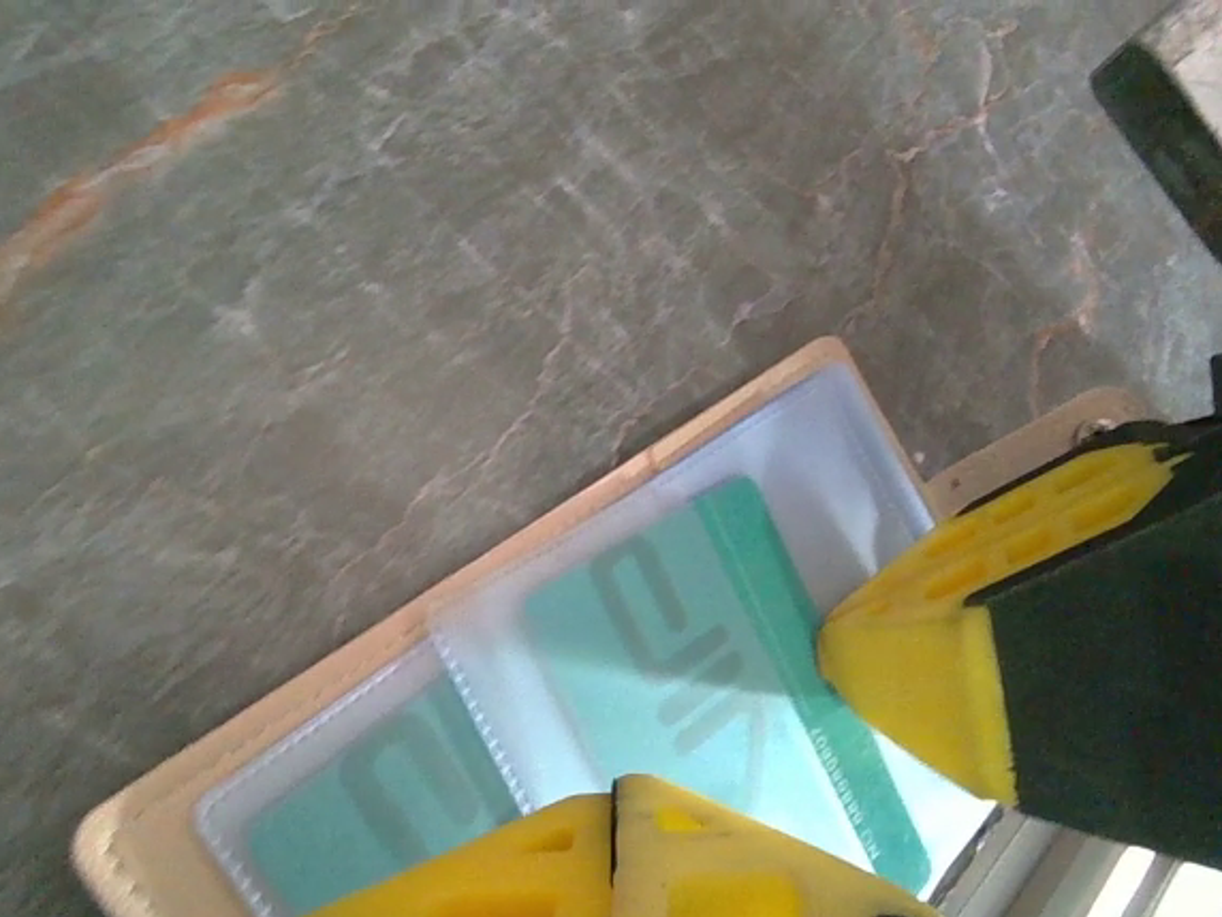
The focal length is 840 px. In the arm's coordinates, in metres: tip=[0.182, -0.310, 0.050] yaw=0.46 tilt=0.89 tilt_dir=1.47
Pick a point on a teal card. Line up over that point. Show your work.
Teal card: pixel (417, 789)
Spot straight below the gripper: (499, 809)
Error right in the picture ≈ -0.012 m
Error up in the picture ≈ 0.003 m
Picture right, in the arm's axes = (cos(yaw), sin(yaw)) = (cos(0.46), sin(0.46)) = (0.896, 0.444)
Picture up, in the arm's axes = (-sin(yaw), cos(yaw)) = (-0.444, 0.896)
Move = error right × picture right + error up × picture up = -0.012 × (0.896, 0.444) + 0.003 × (-0.444, 0.896) = (-0.012, -0.003) m
New position = tip + move = (0.182, -0.310) + (-0.012, -0.003) = (0.170, -0.313) m
Length of the move = √((-0.012)² + (-0.003)²) = 0.012 m
Lined up already (within 0.02 m)? 0.012 < 0.02, so yes
